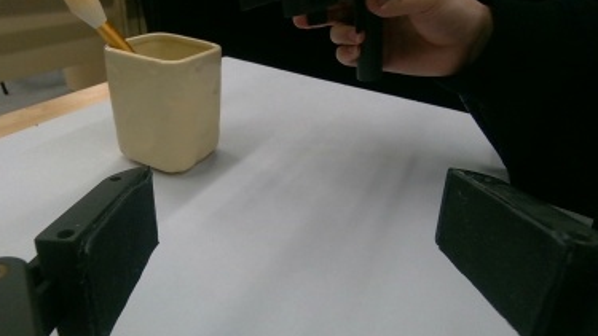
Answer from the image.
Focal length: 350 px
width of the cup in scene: 10 cm
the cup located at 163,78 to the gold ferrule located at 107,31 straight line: 7 cm
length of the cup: 14 cm
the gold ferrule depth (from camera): 29 cm
